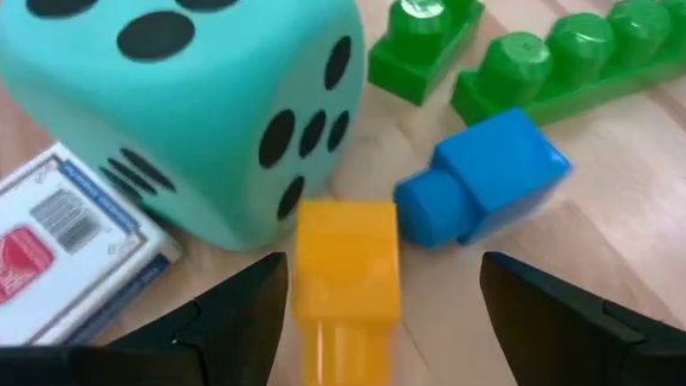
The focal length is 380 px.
> Does the card pack located at (51, 253) lie beyond 70 mm of the camera?
yes
> how far apart the cyan die located at (194, 100) and the yellow brick located at (344, 271)
Reply in plain English.
It comes to 61 mm.
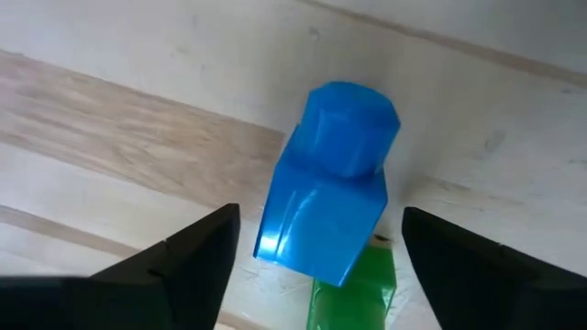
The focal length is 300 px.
> Does the small blue brick located at (331, 183) lie beyond 100 mm of the camera?
no
> how far apart the spot at pixel (454, 269) and the small blue brick located at (331, 183)
Reply in plain English.
It comes to 39 mm.
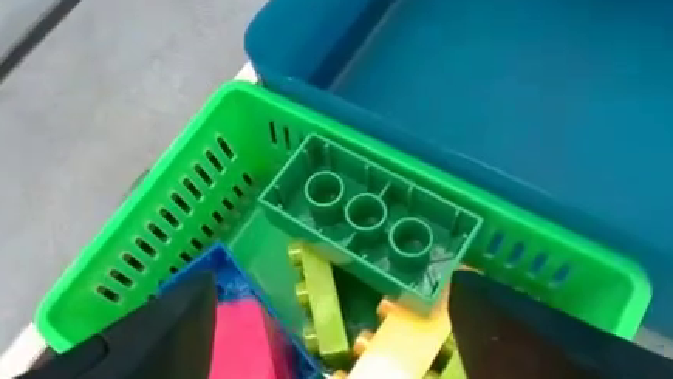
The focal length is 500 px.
> Does the spot at pixel (338, 324) lie beyond 98 mm of the camera?
yes
> how far apart the spot at pixel (338, 324) and the green basket located at (186, 203)
Reply in plain English.
It comes to 75 mm.
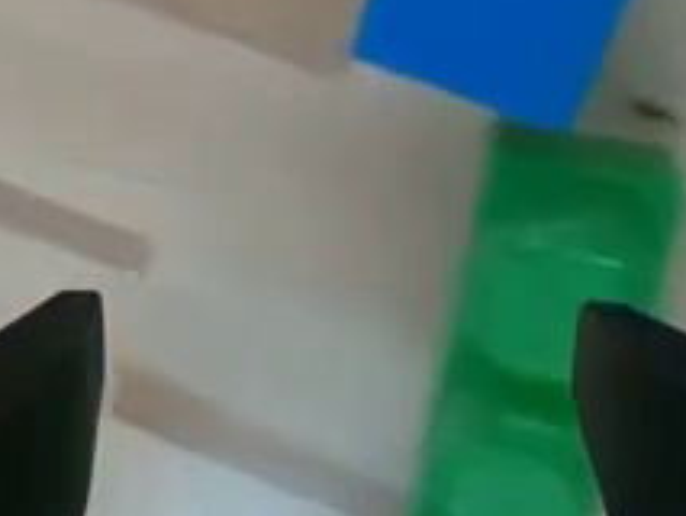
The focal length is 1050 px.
> Does the long green brick located at (520, 446) lie beyond 65 mm of the camera?
yes
> how far apart the spot at pixel (297, 185) and the long green brick located at (520, 446)
Reply in plain English.
It comes to 61 mm.
